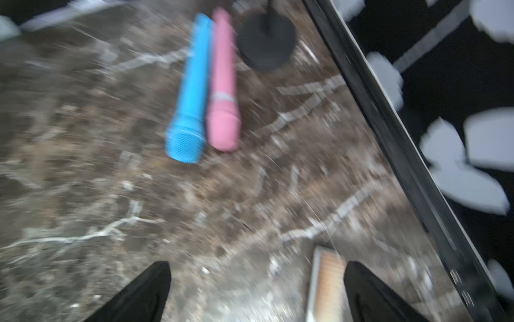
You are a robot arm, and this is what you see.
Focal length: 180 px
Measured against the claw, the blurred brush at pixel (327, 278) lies right.
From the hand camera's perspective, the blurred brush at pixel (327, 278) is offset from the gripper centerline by sixteen centimetres down.
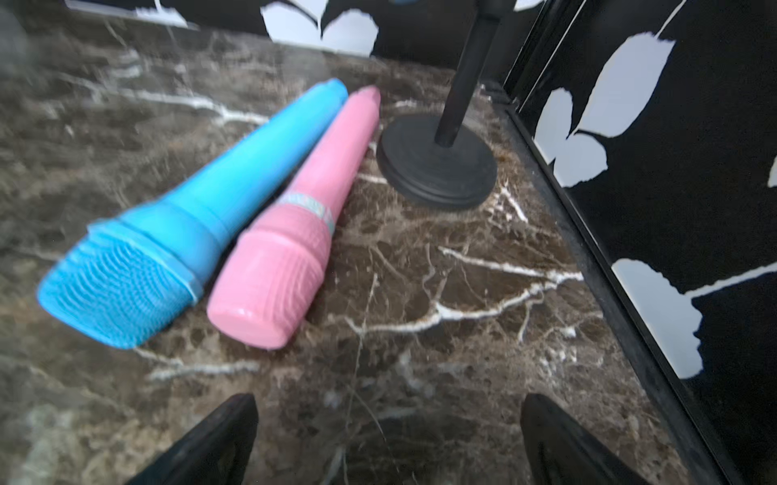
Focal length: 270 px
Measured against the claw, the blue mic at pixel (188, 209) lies left.
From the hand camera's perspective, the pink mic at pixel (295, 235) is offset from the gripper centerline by three centimetres up.
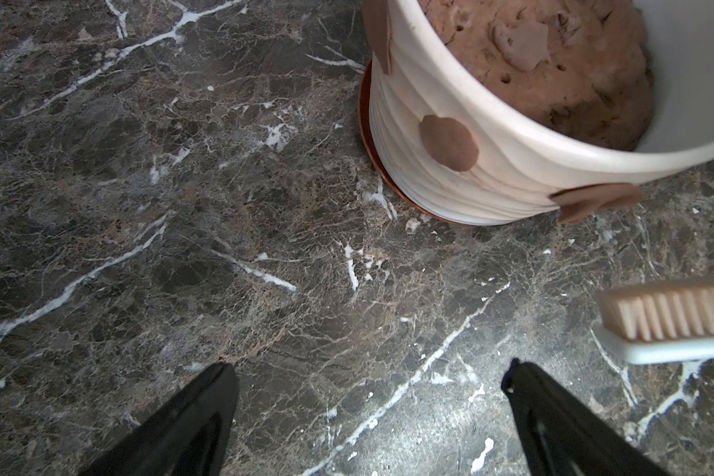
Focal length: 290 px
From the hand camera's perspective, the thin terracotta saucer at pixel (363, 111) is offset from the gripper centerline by four centimetres up.
